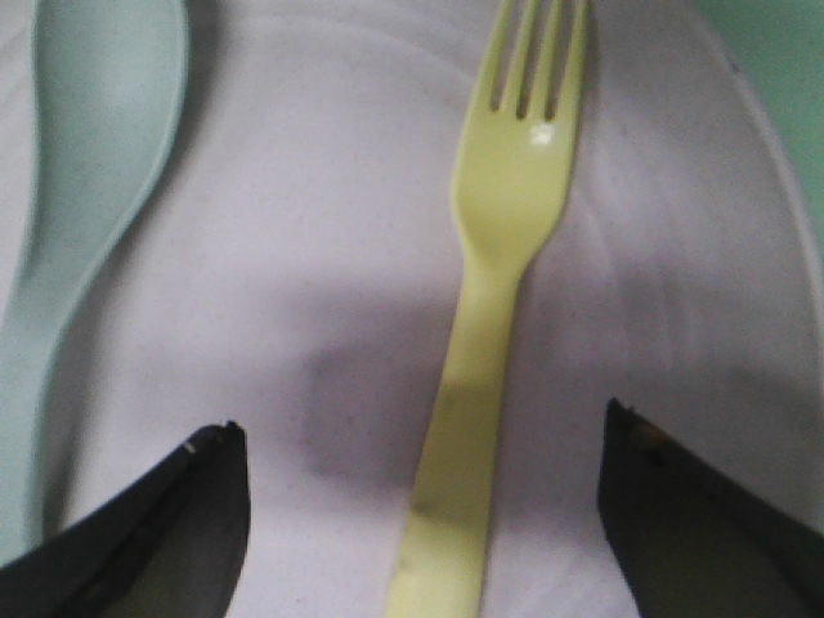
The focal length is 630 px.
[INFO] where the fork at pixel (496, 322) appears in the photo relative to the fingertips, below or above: Above.
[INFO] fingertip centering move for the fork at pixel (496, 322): Right: 16 millimetres, up: 16 millimetres.
